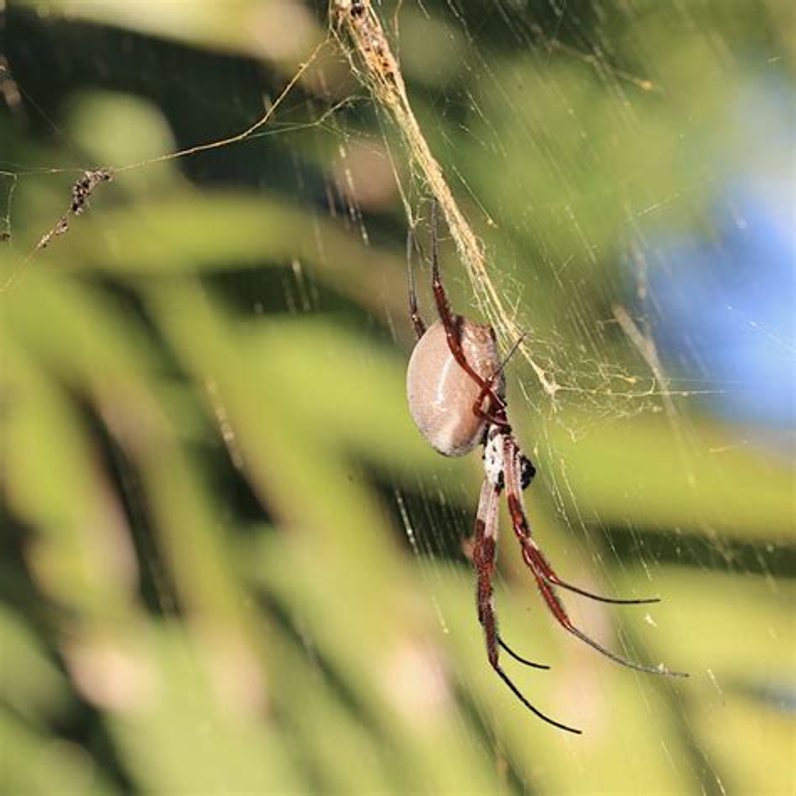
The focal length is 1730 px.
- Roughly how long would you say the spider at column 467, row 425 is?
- Based on the photo, the length of the spider at column 467, row 425 is estimated at 0.074 m.
